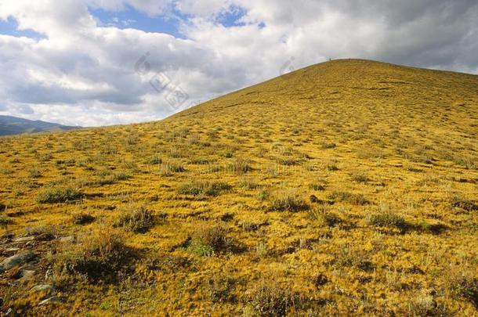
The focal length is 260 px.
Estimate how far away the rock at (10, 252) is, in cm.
485.5
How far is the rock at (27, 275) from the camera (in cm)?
422.3
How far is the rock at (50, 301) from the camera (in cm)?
379.1
